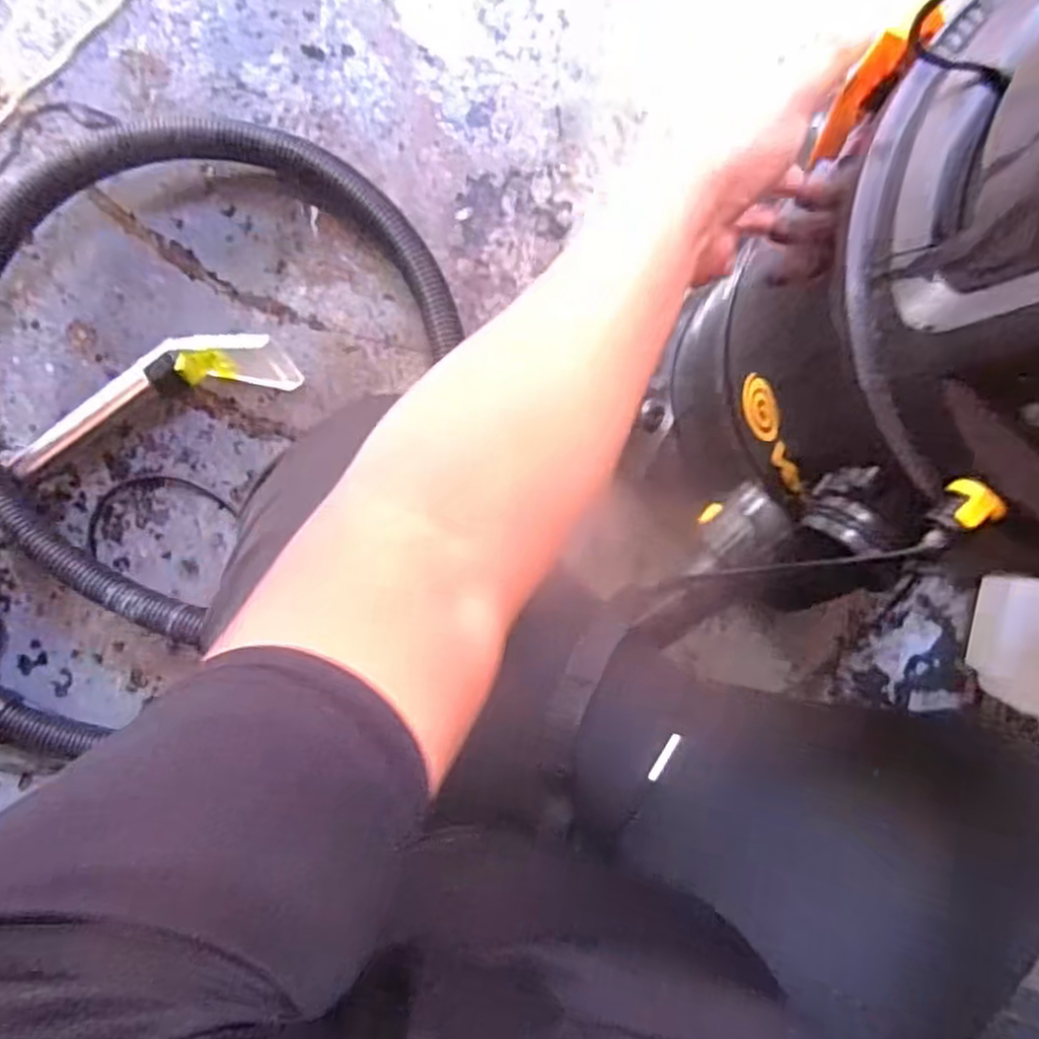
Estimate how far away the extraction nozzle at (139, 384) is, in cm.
81.4
